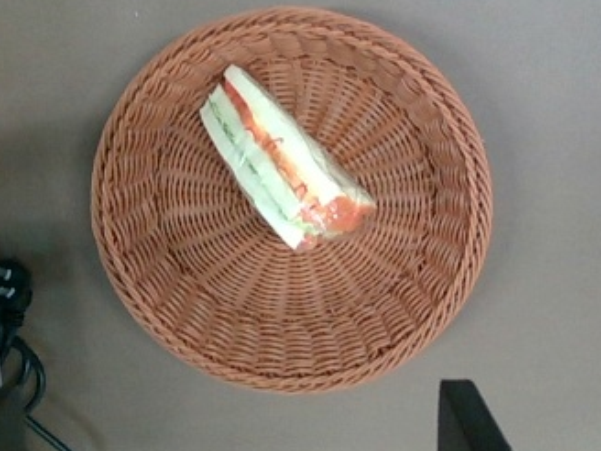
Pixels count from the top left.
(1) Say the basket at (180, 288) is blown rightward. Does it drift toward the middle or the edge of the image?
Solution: the middle
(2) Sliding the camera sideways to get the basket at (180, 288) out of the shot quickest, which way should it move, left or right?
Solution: right
